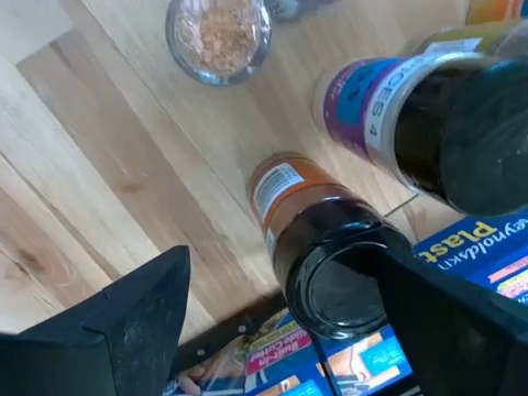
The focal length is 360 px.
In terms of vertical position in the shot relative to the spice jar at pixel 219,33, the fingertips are further down.
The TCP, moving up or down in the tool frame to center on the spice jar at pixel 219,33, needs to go 7 cm up.
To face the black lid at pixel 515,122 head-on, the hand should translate 6 cm right and 4 cm up.
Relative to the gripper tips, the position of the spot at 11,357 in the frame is lower.
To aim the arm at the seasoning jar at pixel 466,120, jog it 5 cm right and 4 cm up.
